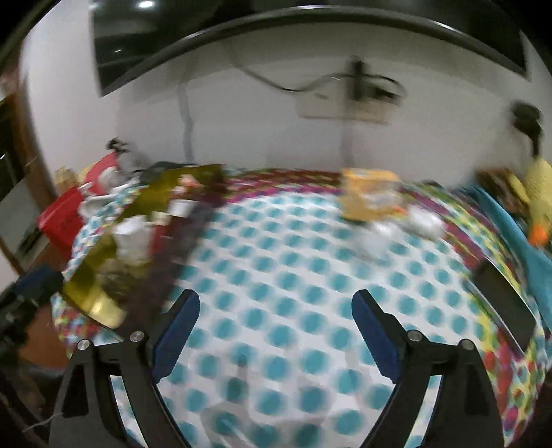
Question: Is it more than 0.92 meters from the camera to the point at column 248, row 174?
Options: Yes | No
Answer: No

Question: Give the depth of the point at column 271, row 153 relative to the camera.
Options: 0.073 meters | 0.244 meters | 0.448 meters | 0.133 meters
Answer: 0.448 meters

Question: I need to know which is nearer the camera, the point at column 166, row 121 or the point at column 197, row 330.
Options: the point at column 197, row 330 | the point at column 166, row 121
Answer: the point at column 197, row 330

Question: what is distance of the point at column 390, row 163 to the camera
Options: 0.229 meters | 0.992 meters | 0.609 meters | 0.373 meters
Answer: 0.373 meters

Question: Between the point at column 271, row 153 and the point at column 166, row 121, how far is it?
Options: 0.312 meters | 0.148 meters
Answer: 0.312 meters

Question: depth of the point at column 228, row 141
Options: 0.458 meters | 0.800 meters
Answer: 0.458 meters

Question: depth of the point at column 173, row 131
Options: 4.474 meters | 1.007 meters | 0.478 meters | 2.123 meters
Answer: 0.478 meters

